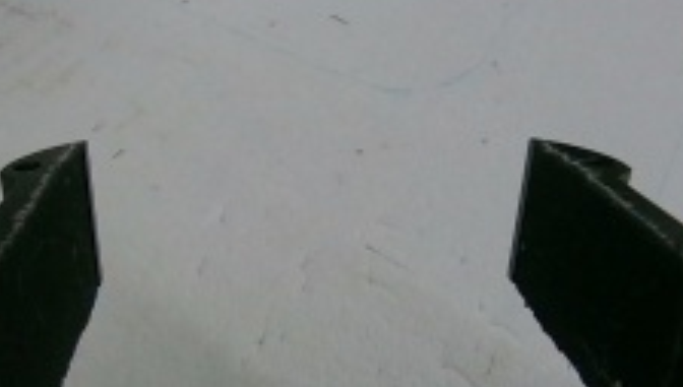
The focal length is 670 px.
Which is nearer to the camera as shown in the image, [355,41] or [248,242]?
[248,242]

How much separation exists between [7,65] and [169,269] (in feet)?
0.36

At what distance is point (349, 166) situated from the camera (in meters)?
0.21

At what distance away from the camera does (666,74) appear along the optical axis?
0.834 ft

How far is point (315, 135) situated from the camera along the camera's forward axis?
0.704 ft

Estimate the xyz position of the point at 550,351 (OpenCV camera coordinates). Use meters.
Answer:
(0.051, 0.039, 0.171)

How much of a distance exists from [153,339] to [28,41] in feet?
0.46

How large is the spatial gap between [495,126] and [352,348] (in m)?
0.10

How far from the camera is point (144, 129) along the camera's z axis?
0.21m

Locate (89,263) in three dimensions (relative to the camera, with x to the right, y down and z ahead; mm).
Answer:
(-42, 12, 106)

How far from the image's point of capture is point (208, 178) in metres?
0.20

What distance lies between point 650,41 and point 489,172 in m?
0.10

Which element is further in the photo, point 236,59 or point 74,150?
point 236,59

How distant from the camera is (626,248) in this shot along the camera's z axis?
0.09m

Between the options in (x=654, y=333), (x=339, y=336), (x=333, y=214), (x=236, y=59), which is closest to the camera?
(x=654, y=333)

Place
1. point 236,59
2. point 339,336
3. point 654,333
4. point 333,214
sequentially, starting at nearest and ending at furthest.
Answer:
point 654,333, point 339,336, point 333,214, point 236,59

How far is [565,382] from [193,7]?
0.19 metres

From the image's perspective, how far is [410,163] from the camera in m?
0.21

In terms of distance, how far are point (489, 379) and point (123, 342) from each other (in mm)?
89

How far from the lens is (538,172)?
112mm

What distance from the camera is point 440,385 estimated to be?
0.527ft

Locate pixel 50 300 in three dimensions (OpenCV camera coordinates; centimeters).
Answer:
(-4.0, 1.5, 8.6)
